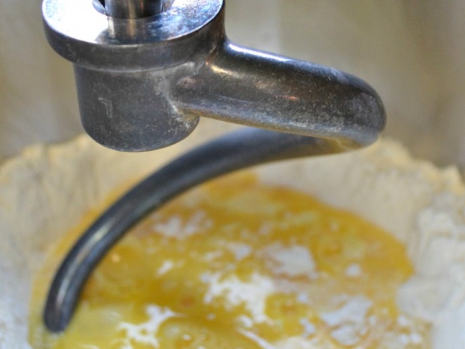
[request] Estimate the distance between the camera and the mixer attachment hub at column 189, row 68. (in millimetres) Answer in a sentence.
[reply] Its depth is about 307 mm.
[request] Estimate the distance between the camera and the metal dough hook shaft at column 164, row 192. (in millimetres) Answer in a sentence.
[reply] Its depth is about 396 mm.
